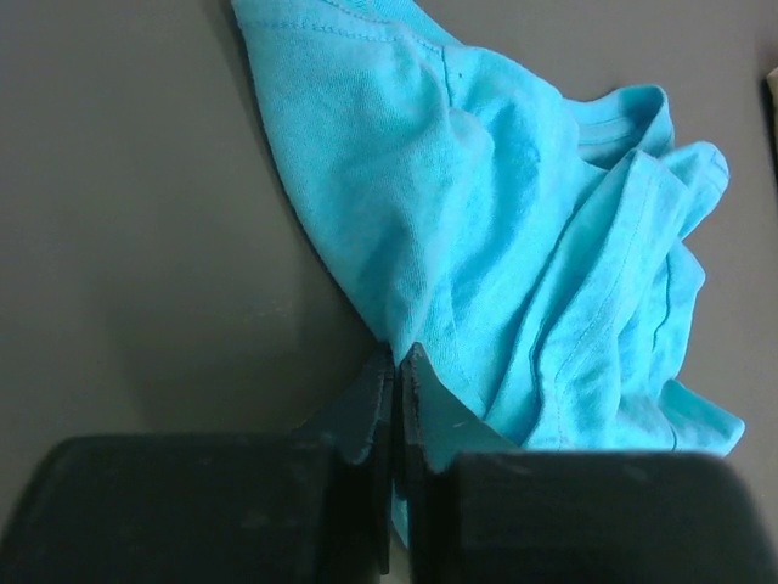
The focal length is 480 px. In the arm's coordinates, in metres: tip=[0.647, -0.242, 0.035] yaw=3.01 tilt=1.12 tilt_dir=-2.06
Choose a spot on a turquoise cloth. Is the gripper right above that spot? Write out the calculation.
Turquoise cloth: pixel (501, 222)
Spot straight below the gripper: (396, 353)
Gap right in the picture ≈ 0.033 m
Gap up in the picture ≈ 0.045 m
Picture right, in the arm's axes = (cos(yaw), sin(yaw)) = (cos(3.01), sin(3.01)) = (-0.991, 0.131)
Picture up, in the arm's axes = (-sin(yaw), cos(yaw)) = (-0.131, -0.991)
Move = gap right × picture right + gap up × picture up = 0.033 × (-0.991, 0.131) + 0.045 × (-0.131, -0.991) = (-0.039, -0.040) m
Goal = tip + move = (0.647, -0.242) + (-0.039, -0.040) = (0.608, -0.282) m
Distance to move = √((-0.039)² + (-0.040)²) = 0.056 m
Lined up (within 0.02 m)? 0.056 ≥ 0.02, so no
